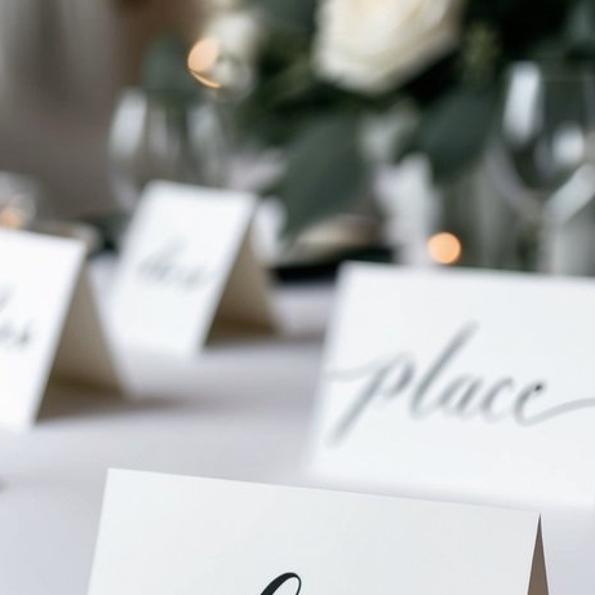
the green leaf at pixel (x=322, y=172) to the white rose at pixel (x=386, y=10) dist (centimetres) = 9.5
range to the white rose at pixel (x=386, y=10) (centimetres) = 118.9
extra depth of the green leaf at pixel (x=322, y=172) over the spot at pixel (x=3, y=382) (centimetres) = 19.9
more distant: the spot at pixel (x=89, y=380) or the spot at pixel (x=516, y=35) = spot at pixel (x=516, y=35)
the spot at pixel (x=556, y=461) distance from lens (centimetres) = 90.5
